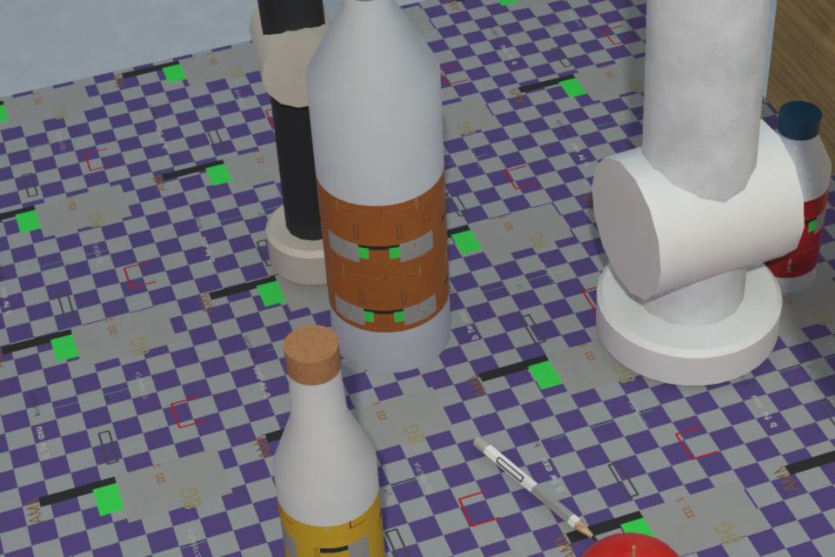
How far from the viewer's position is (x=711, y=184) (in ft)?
3.695

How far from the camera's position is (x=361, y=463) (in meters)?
0.969

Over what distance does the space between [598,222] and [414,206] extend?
150 mm

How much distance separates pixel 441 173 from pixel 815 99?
71.8 centimetres

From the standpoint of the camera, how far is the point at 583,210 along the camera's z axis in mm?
1365

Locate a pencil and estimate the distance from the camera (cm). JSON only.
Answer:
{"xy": [531, 486], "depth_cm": 113.8}

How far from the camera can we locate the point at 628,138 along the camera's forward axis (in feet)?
4.703

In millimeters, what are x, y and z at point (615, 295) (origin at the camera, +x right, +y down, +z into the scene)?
(143, 12, 1236)

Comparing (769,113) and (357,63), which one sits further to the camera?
(769,113)

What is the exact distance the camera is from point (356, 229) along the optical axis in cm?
115.1

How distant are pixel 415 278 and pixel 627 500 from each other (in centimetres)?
21.0

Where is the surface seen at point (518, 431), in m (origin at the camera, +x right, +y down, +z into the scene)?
(0.070, 0.106, 1.187)

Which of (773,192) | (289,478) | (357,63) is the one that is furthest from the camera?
(773,192)

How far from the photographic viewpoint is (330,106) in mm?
1091

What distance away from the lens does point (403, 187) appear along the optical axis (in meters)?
1.127

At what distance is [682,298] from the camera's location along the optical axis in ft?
3.914

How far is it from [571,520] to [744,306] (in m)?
0.219

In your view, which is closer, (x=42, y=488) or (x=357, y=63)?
(x=357, y=63)
